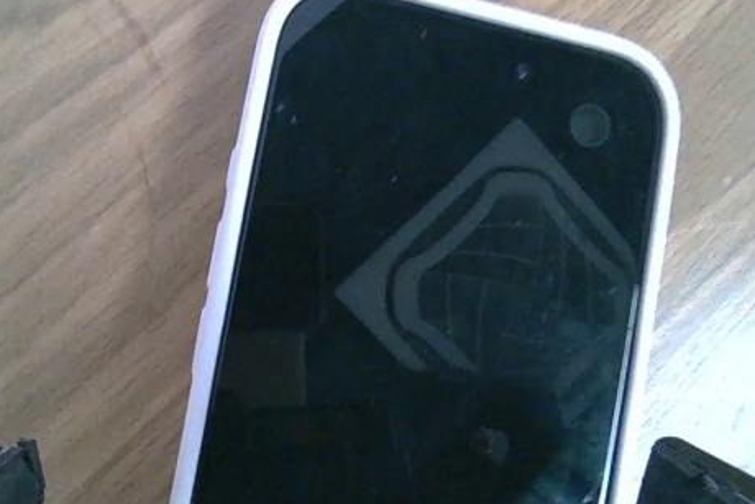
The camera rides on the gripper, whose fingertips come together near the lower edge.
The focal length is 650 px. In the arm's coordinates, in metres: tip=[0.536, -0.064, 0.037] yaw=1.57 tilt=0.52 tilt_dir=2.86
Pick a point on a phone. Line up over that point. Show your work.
Phone: pixel (420, 358)
Going straight down, the gripper lands at: (329, 467)
Offset right in the image ≈ 0.015 m
Offset up in the image ≈ 0.017 m
Image right, in the arm's axes = (cos(yaw), sin(yaw)) = (cos(1.57), sin(1.57)) = (0.001, 1.000)
Image up, in the arm's axes = (-sin(yaw), cos(yaw)) = (-1.000, 0.001)
Move = offset right · image right + offset up · image up = 0.015 · (0.001, 1.000) + 0.017 · (-1.000, 0.001) = (-0.017, 0.015) m
Goal = tip + move = (0.536, -0.064) + (-0.017, 0.015) = (0.519, -0.049) m
Length of the move = √((-0.017)² + 0.015²) = 0.023 m
Lined up before the move (within 0.02 m)? 0.023 ≥ 0.02, so no
